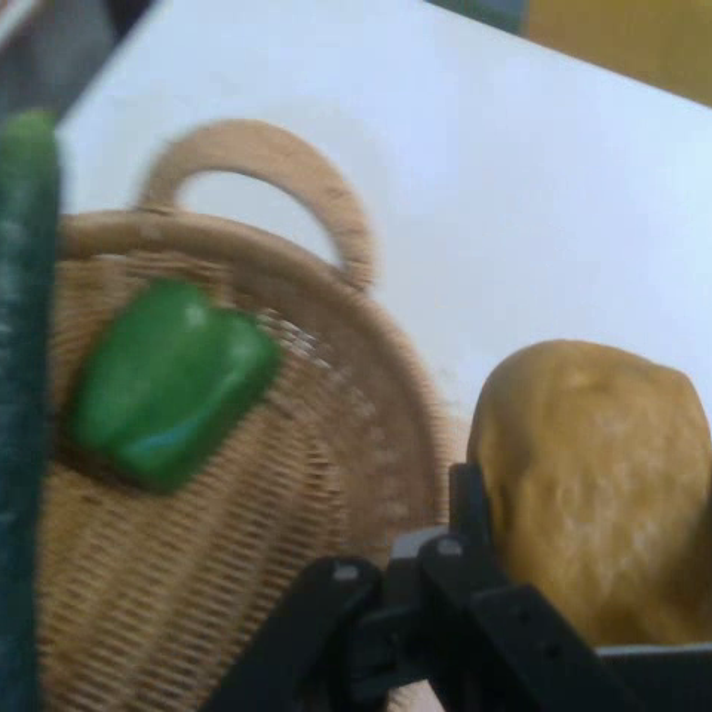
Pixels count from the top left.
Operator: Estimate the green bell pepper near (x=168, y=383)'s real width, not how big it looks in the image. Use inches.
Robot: Roughly 3 in.
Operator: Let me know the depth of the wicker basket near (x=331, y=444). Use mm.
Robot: Around 422 mm.
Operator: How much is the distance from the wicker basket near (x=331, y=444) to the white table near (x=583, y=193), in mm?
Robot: About 200 mm, straight-line.
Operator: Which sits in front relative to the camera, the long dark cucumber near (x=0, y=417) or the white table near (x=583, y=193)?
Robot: It's the long dark cucumber.
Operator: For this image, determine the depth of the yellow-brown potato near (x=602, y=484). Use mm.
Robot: I'd say 164 mm.
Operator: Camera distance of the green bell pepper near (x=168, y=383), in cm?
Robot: I'd estimate 37 cm.
